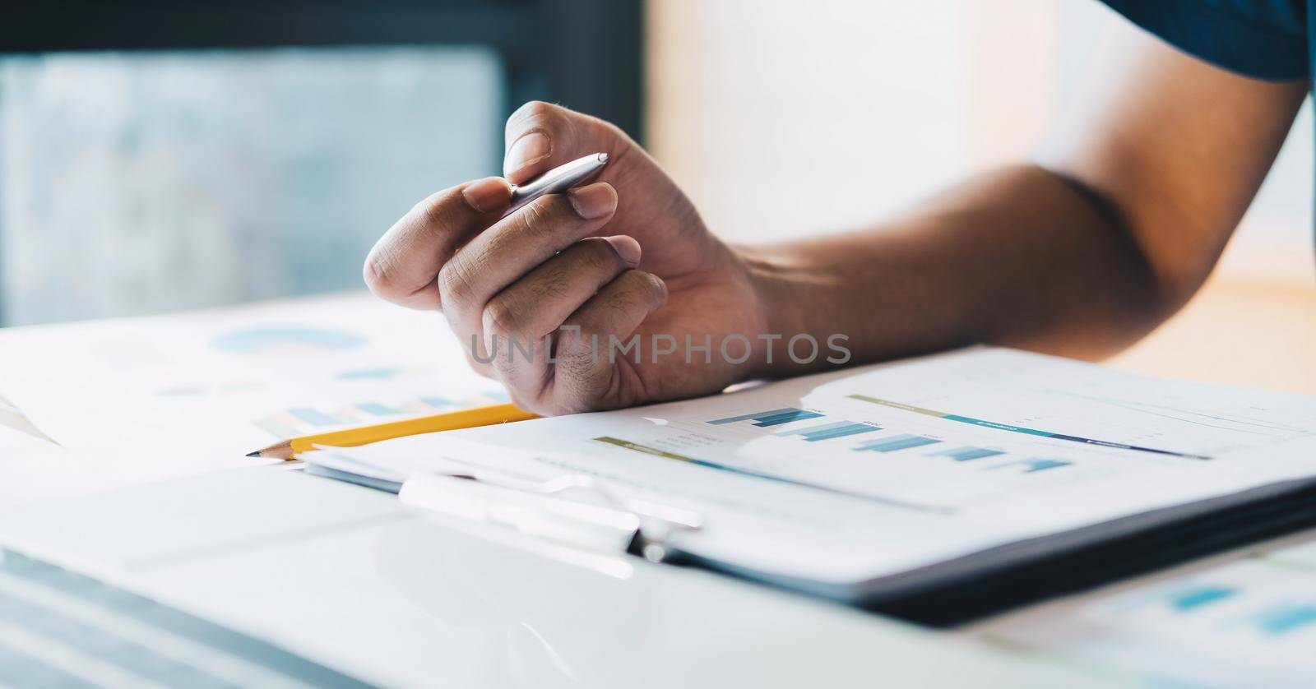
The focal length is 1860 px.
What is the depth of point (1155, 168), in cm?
73.8
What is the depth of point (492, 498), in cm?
45.8
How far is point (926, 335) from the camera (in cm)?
65.3
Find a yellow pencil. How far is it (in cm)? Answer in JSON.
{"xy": [398, 430], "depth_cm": 52.6}
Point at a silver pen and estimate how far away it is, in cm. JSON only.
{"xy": [557, 180], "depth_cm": 53.6}
